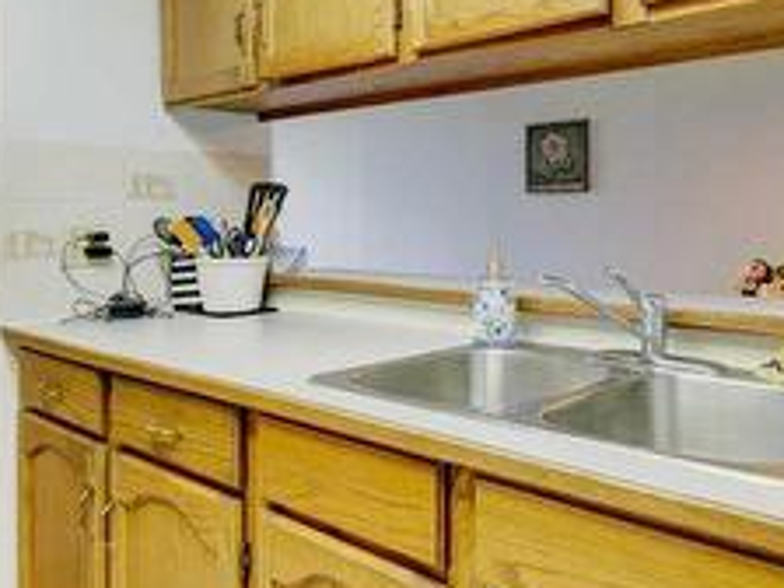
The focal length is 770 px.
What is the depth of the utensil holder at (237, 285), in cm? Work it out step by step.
Endpoints: (197, 284), (268, 284)
True span ≈ 16.9 cm
Span in pixels = 268 - 197 = 71 px
Distance from the camera = focal length · true span / span in pixels = 770 · 16.9 / 71 = 183.3 cm
